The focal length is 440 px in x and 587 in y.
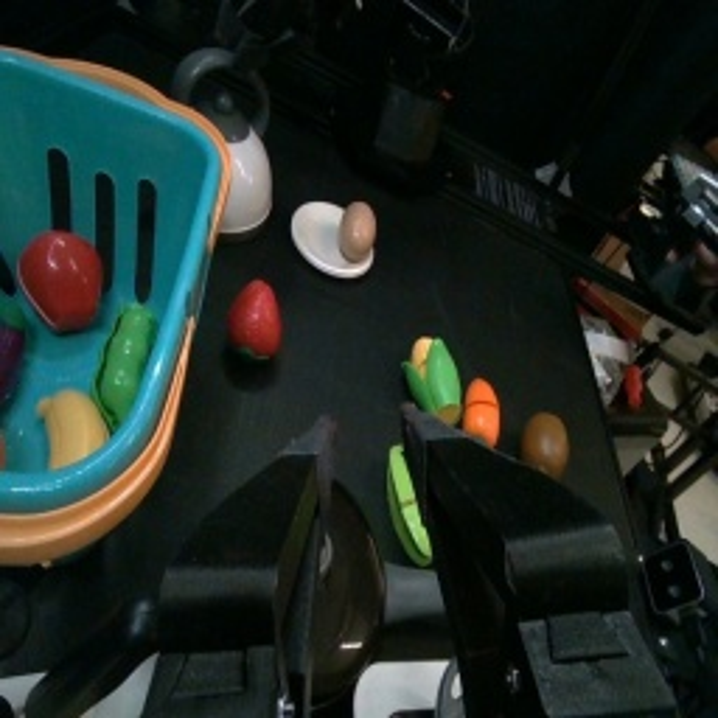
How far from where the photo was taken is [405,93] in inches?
23.63

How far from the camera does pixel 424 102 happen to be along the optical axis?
0.606 meters

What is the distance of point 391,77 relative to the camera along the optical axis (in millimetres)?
600

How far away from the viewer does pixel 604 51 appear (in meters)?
0.717

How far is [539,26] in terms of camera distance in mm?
705

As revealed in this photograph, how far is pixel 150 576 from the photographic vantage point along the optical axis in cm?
29.3
